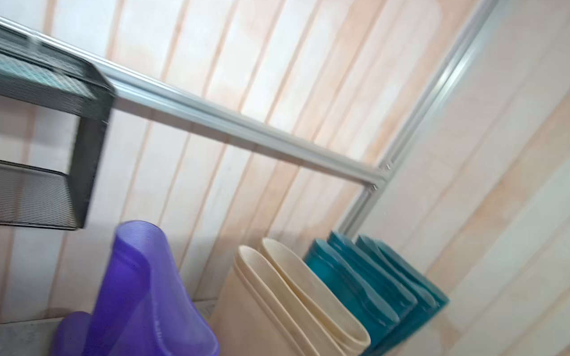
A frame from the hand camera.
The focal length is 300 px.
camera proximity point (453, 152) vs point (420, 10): Point (420, 10).
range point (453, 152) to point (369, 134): 20 cm.
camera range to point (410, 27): 67 cm.
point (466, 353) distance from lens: 70 cm.
